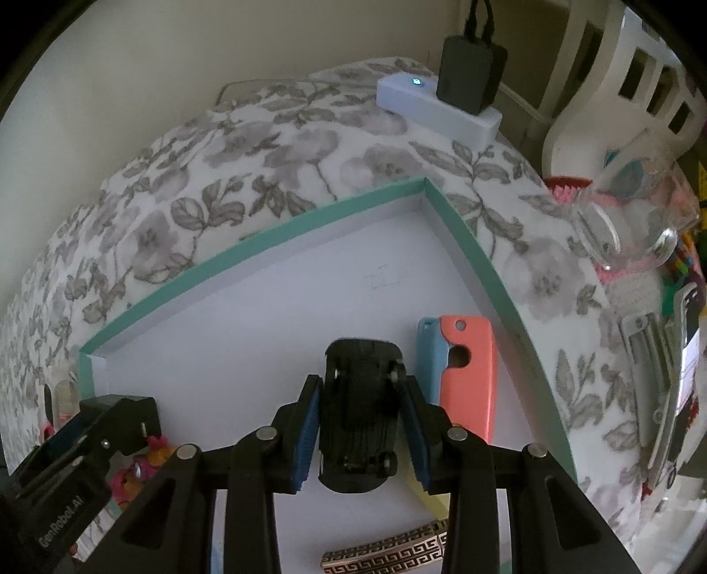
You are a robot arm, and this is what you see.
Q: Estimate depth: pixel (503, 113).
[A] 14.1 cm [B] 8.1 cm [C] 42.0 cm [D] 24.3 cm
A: D
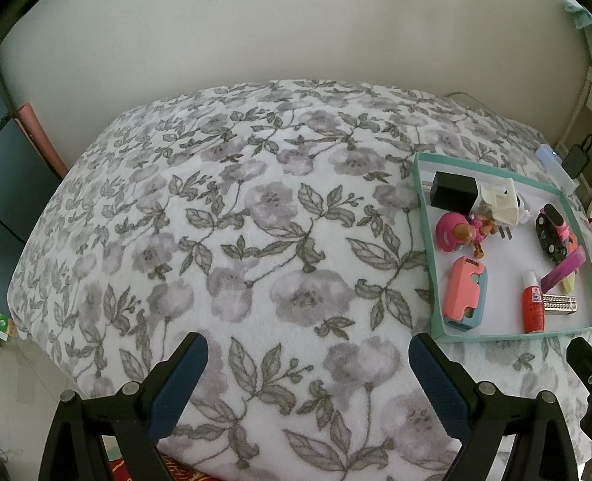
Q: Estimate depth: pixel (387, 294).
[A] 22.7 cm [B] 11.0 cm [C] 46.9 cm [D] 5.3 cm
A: A
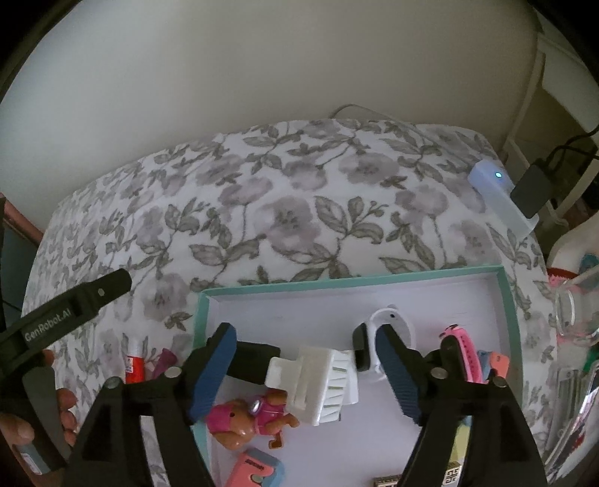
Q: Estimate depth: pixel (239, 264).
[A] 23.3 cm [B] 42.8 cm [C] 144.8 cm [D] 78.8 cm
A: A
